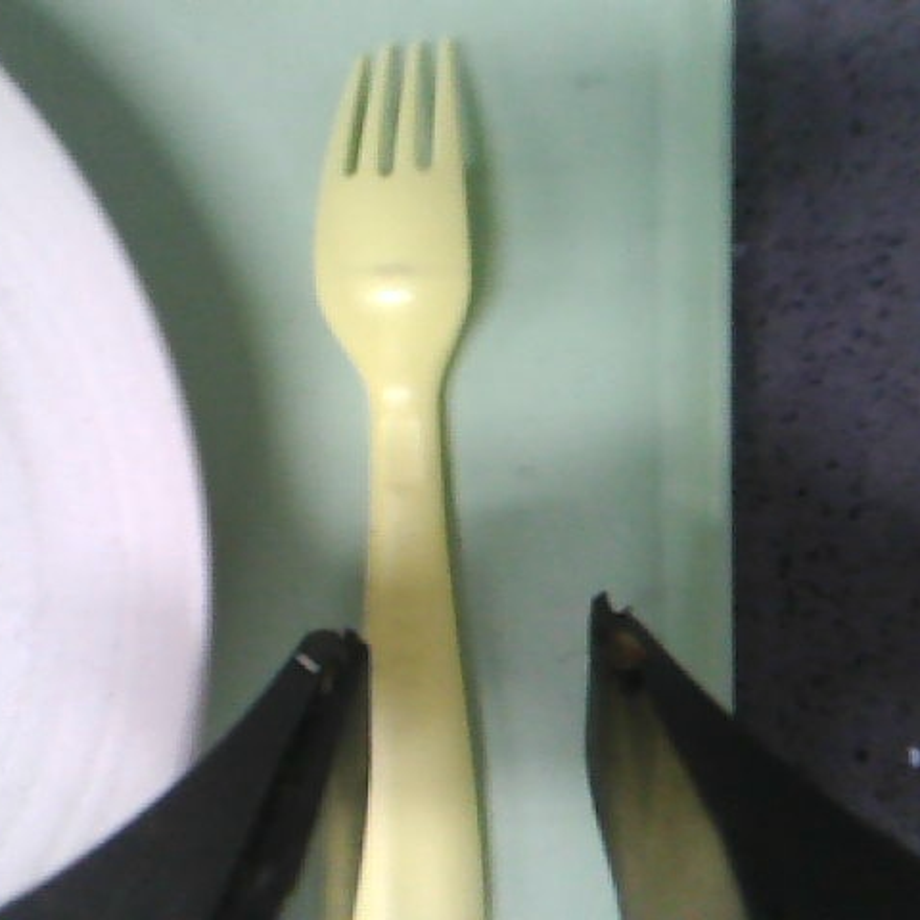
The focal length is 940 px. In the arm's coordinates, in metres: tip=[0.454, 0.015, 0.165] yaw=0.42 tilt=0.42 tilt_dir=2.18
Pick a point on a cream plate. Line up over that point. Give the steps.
Cream plate: at (29, 545)
Going straight down, the gripper lands at: (501, 635)
Offset right in the image ≈ -0.082 m
Offset up in the image ≈ 0.018 m
Image right, in the arm's axes = (cos(yaw), sin(yaw)) = (cos(0.42), sin(0.42)) = (0.913, 0.408)
Image up, in the arm's axes = (-sin(yaw), cos(yaw)) = (-0.408, 0.913)
Move = offset right · image right + offset up · image up = -0.082 · (0.913, 0.408) + 0.018 · (-0.408, 0.913) = (-0.082, -0.017) m
Target = tip + move = (0.454, 0.015) + (-0.082, -0.017) = (0.372, -0.002) m
Distance to move = √((-0.082)² + (-0.017)²) = 0.084 m
Already lined up (within 0.02 m)? 0.084 ≥ 0.02, so no
